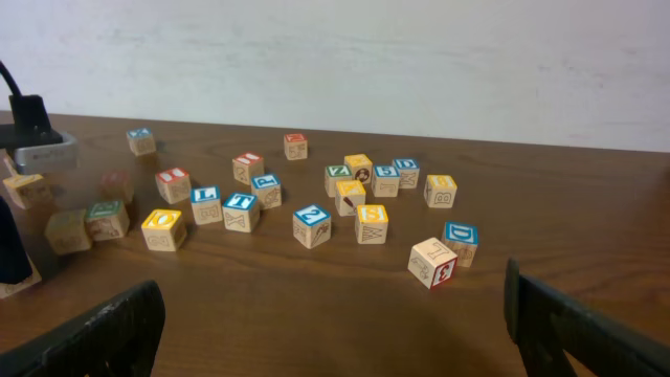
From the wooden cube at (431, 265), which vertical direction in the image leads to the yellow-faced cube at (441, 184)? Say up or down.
Up.
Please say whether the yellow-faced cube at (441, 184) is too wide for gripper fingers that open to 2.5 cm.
Yes.
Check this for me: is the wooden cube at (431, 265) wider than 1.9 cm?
Yes.
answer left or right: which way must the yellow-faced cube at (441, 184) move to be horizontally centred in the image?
Left.
